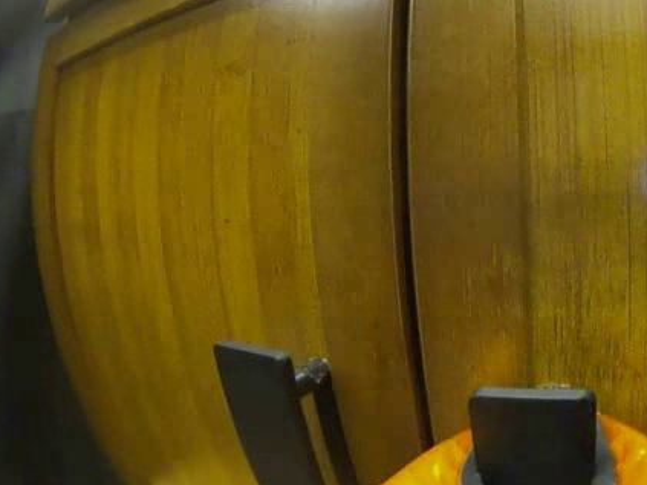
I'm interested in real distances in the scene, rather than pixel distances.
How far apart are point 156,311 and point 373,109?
16.9cm

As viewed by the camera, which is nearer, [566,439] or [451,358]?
[566,439]

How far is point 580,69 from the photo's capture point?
11.6 cm

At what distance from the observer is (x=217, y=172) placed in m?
0.206

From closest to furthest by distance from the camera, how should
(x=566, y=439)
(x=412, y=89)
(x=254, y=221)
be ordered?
(x=566, y=439) → (x=412, y=89) → (x=254, y=221)

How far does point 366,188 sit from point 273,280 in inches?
2.49

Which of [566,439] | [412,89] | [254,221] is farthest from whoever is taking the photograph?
[254,221]

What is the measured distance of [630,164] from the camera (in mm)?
113

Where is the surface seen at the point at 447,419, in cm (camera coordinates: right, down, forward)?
(3.8, 6.9, 15.4)

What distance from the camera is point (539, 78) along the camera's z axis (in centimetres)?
12.3

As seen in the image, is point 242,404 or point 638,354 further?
point 242,404

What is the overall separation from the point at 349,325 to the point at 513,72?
11.0 centimetres

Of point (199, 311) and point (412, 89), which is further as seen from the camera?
point (199, 311)

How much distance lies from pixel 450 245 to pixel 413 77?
60 millimetres

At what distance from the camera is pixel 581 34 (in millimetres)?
113

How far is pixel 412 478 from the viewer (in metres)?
0.118

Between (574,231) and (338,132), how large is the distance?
3.38 inches

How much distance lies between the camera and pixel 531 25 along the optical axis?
12.1 cm

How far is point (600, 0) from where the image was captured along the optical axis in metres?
0.108

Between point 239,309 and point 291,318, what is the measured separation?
0.030 metres

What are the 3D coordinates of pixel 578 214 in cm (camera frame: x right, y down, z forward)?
(7.1, -0.9, 12.3)

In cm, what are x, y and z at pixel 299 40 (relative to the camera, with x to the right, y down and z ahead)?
(-1.5, -8.4, 17.4)

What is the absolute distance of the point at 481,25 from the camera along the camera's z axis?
0.127 meters
